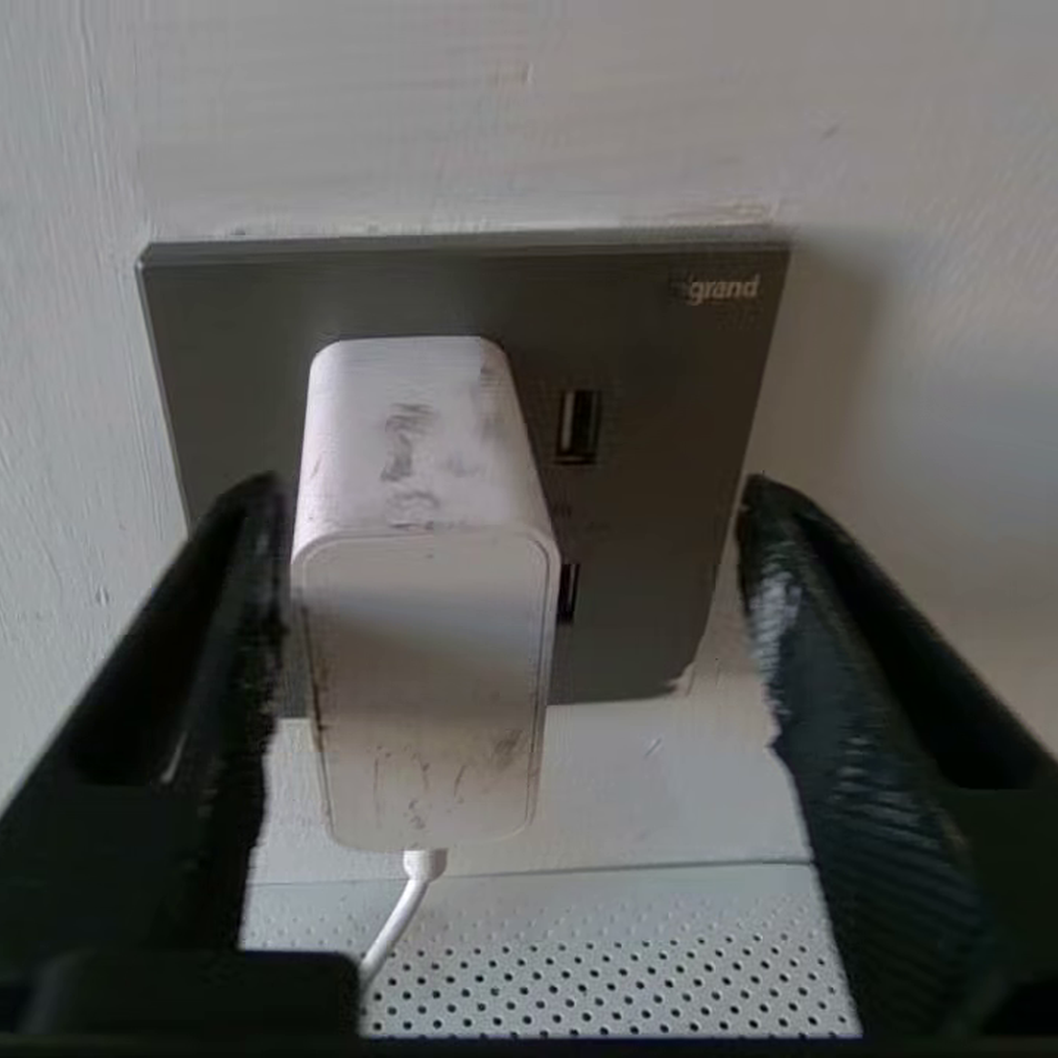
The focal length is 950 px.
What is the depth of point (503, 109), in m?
0.134
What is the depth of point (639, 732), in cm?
20.6
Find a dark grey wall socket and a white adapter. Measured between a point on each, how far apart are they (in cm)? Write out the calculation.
Dark grey wall socket: at (626, 318), depth: about 13.9 cm
White adapter: at (423, 556), depth: about 10.5 cm
Difference in the image plane: about 4.5 cm
Depth difference = 13.9 - 10.5 = 3.4 cm
Straight-line distance = sqrt(difference in the image plane^2 + depth difference^2) = sqrt(4.5^2 + 3.4^2) = 5.6 cm
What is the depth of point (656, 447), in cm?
15.1
